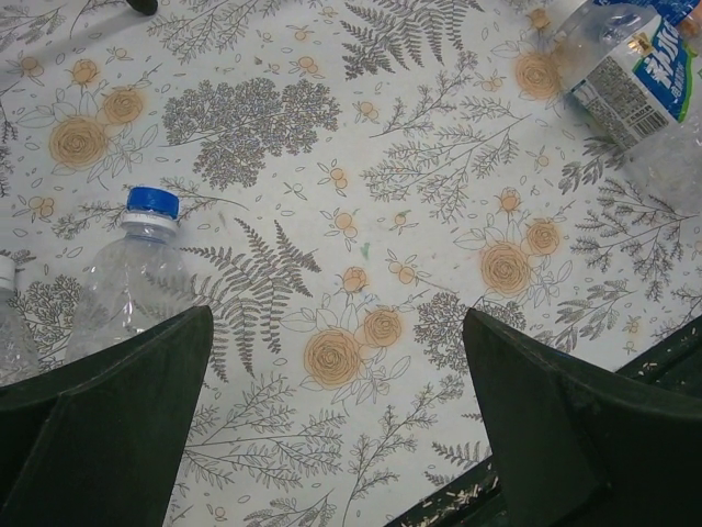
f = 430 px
Which way should someone move the bottle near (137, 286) so it appears centred left-to-right in the photo, with the camera unchanged?
Answer:
right
Horizontally in the frame, is the hand to the right or left of the blue cap near (145, 198)?
Answer:
right
Is the blue cap near (145, 198) located up or down from the bottle, as seen in the picture?
Answer:
up
Does the gripper overshoot the bottle with its fingertips when it advances 0.04m in its pointing direction? Return a boolean.
Answer:
false
Would the fingertips go beyond being level with the blue cap near (145, 198) if the gripper moved 0.2m the way it points? Return a boolean.
Answer:
true
